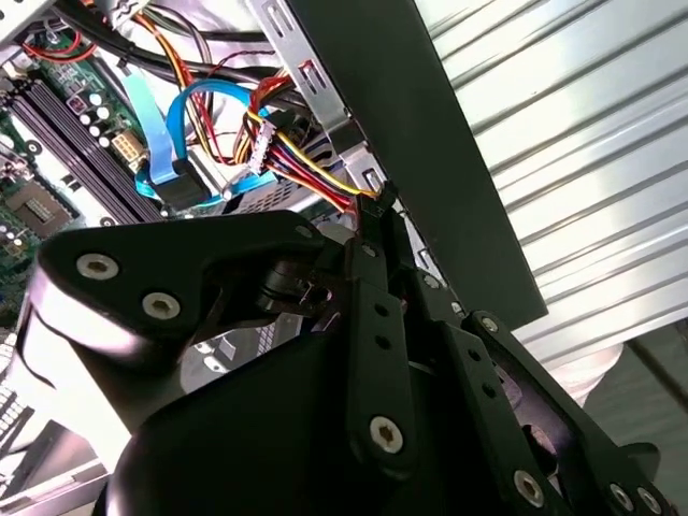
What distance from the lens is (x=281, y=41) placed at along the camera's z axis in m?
0.149

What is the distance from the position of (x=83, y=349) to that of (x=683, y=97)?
425mm

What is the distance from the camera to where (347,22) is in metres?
0.143

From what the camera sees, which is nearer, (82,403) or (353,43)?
(82,403)

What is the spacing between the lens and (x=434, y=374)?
0.093m

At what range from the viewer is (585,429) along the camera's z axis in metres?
0.094

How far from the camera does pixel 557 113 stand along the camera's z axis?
333mm

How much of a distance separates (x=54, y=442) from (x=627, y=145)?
530 mm

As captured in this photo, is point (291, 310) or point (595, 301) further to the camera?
point (595, 301)

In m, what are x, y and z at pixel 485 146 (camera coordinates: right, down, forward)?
(0.117, -0.090, 0.347)

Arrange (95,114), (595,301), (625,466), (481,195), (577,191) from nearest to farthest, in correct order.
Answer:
1. (625,466)
2. (481,195)
3. (95,114)
4. (577,191)
5. (595,301)

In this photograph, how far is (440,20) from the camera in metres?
0.296

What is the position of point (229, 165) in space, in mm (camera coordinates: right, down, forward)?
(-73, -59, 273)

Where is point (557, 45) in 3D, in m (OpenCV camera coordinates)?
(0.156, -0.153, 0.306)

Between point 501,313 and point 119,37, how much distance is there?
26.3cm

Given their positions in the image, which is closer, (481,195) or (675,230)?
(481,195)

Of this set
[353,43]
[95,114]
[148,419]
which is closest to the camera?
[148,419]

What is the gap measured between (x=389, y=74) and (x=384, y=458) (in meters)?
0.132

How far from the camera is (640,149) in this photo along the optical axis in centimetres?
34.9

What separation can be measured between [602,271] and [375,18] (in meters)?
0.371

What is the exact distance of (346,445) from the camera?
6.2 centimetres

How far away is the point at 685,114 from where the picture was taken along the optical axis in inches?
13.16

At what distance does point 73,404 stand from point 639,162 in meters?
0.423
